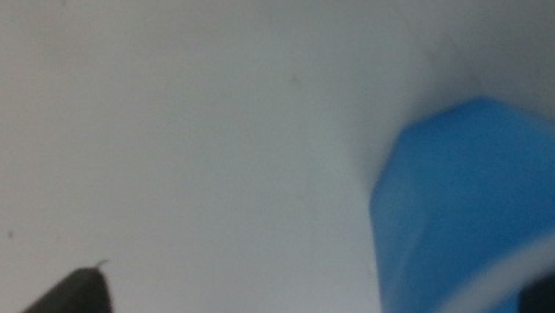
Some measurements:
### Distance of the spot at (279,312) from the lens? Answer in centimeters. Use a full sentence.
The spot at (279,312) sits 17.5 cm from the camera.

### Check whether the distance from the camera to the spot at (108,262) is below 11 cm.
no

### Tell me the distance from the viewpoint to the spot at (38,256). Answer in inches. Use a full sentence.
The range from the camera to the spot at (38,256) is 6.7 in.

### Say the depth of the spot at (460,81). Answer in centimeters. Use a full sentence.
The spot at (460,81) has a depth from the camera of 15.2 cm.

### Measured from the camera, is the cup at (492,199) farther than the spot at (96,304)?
yes

